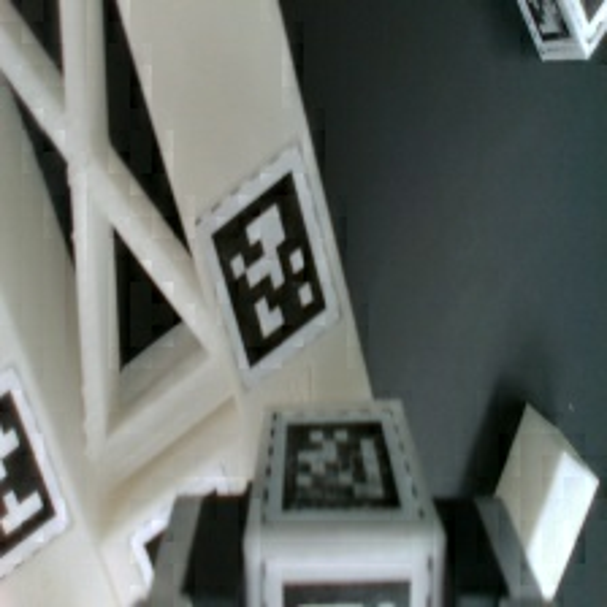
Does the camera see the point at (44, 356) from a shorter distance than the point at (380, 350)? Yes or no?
yes

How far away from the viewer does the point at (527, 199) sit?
200 mm

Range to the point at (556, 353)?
214 mm

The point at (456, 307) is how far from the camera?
207 mm

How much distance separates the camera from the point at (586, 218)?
204 mm

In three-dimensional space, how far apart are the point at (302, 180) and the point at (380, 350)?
124 mm

